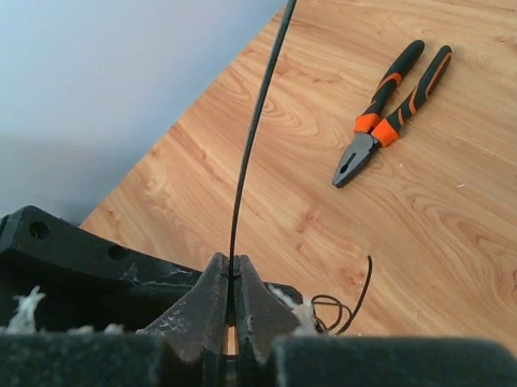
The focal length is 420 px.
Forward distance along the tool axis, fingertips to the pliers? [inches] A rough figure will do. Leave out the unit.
11
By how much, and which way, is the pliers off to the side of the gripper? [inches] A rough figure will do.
right: 6
